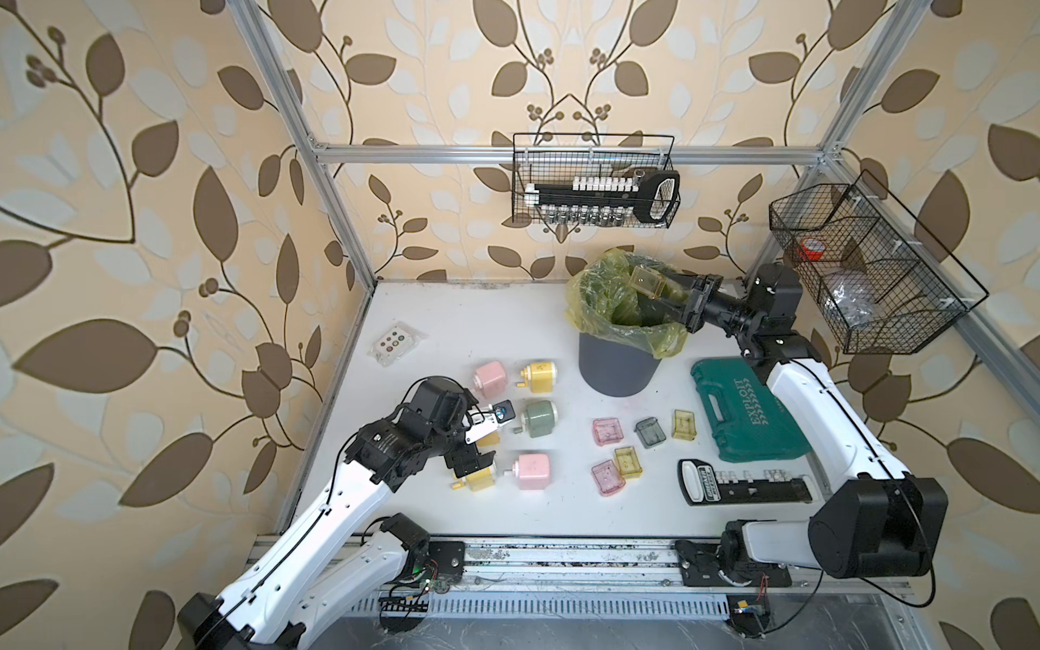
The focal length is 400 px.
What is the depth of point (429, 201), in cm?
104.4
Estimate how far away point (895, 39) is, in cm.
74.0
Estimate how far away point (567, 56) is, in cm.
78.9
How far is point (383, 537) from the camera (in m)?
0.640
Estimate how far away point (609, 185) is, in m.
0.833
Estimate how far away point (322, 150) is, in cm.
91.6
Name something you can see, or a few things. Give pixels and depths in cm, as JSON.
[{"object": "clear plastic bag in basket", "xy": [854, 300], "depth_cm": 70.9}, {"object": "socket set in basket", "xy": [653, 196], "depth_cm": 85.4}, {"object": "red tape roll", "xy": [811, 249], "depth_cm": 81.8}, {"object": "white button box in bag", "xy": [397, 339], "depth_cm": 105.1}, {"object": "grey trash bin", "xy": [611, 368], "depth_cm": 98.1}]
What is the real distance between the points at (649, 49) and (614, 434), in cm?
80.8
